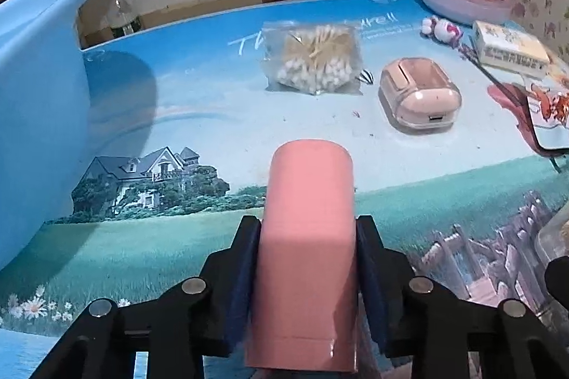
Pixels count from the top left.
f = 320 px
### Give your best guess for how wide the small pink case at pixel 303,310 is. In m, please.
0.032 m.

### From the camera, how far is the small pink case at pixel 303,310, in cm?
8.5 cm.

